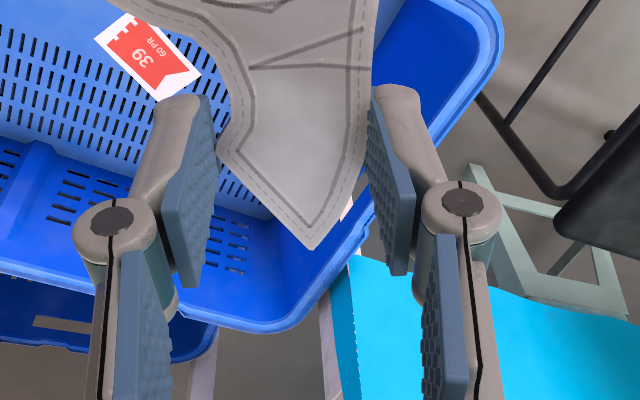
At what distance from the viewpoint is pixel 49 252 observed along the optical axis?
0.57 meters

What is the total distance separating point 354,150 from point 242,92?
0.03 m

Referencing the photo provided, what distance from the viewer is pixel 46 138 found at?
2.094ft

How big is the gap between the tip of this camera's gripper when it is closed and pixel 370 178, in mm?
21

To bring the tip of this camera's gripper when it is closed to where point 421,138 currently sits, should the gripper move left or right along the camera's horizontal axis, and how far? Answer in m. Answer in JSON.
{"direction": "right", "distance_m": 0.030}

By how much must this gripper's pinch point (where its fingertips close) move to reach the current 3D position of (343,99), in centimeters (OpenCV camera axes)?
(1.3, -1.5, -0.1)

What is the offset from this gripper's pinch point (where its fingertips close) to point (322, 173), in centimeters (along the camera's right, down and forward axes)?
(0.8, 0.3, 1.2)

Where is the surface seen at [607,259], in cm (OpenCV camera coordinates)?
(61.5, 12.7, 116.9)

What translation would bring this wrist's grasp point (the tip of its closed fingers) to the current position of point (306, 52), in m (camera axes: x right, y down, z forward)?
(0.004, -0.025, -0.008)

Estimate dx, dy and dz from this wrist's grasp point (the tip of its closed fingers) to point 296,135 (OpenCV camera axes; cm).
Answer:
(0.1, -0.7, 0.5)

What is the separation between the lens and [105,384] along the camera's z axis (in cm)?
7.7

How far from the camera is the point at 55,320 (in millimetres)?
1487

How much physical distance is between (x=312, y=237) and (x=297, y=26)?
63 mm

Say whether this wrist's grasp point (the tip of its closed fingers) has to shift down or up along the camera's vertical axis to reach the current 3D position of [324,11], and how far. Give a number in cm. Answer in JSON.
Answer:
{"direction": "up", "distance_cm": 3.2}

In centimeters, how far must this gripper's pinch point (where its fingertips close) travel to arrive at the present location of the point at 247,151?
1.5

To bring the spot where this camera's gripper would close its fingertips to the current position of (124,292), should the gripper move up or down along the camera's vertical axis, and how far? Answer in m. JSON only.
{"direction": "down", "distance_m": 0.025}

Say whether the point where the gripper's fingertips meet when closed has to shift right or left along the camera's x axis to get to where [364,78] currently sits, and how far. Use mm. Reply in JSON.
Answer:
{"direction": "right", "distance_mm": 18}

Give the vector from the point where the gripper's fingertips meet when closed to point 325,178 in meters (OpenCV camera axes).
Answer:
(0.009, 0.004, 0.013)

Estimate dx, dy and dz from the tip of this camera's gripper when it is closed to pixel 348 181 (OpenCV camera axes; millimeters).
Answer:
(15, 5, 13)

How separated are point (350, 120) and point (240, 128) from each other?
2.8cm
